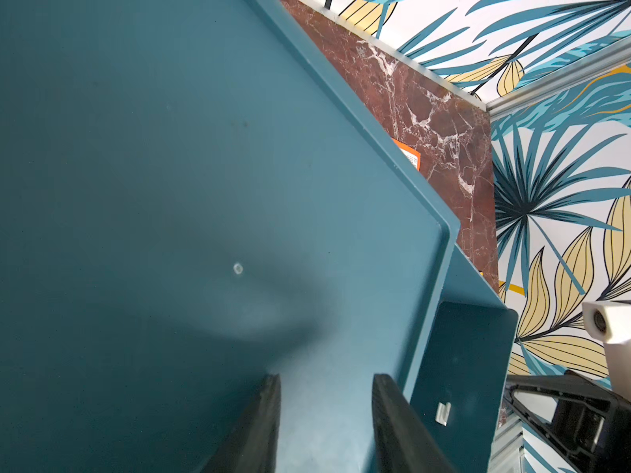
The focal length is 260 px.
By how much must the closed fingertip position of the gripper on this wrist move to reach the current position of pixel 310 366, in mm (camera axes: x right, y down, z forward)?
(-6, -3, 7)

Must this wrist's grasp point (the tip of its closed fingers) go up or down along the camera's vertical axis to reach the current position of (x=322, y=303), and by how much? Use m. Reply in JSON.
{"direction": "up", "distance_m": 0.024}

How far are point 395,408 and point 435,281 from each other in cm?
8.3

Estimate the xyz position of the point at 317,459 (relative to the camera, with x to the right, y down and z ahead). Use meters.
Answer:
(0.001, 0.079, 0.100)

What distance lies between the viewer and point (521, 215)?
65.1cm

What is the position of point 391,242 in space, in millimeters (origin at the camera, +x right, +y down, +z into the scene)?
(38, 3, 131)

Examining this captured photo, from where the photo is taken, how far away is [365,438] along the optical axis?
11.2 cm

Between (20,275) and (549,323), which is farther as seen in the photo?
(549,323)

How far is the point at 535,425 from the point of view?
0.231 metres

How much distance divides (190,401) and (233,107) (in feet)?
0.302

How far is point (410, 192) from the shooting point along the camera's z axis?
141 mm

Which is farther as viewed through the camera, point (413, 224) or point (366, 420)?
point (413, 224)

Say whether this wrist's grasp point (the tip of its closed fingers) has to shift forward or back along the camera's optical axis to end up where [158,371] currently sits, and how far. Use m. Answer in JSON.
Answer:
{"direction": "back", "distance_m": 0.018}

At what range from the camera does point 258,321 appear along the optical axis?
9.4cm

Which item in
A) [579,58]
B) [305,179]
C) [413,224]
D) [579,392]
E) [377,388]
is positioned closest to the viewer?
[377,388]

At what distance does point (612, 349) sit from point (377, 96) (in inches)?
16.68

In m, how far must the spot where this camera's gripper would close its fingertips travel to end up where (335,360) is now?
0.014

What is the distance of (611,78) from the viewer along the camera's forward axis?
0.522 meters

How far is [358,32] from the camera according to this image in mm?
453

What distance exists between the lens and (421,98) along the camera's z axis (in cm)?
51.8

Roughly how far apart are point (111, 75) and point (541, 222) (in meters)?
0.806

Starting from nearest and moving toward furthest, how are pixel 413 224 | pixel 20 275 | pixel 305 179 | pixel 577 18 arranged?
pixel 20 275, pixel 305 179, pixel 413 224, pixel 577 18

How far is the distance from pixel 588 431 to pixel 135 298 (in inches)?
13.31

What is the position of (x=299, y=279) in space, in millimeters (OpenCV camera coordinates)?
(-6, 16, 104)

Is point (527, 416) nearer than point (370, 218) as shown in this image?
No

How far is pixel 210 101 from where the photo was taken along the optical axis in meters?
0.094

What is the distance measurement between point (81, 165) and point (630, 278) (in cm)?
79.5
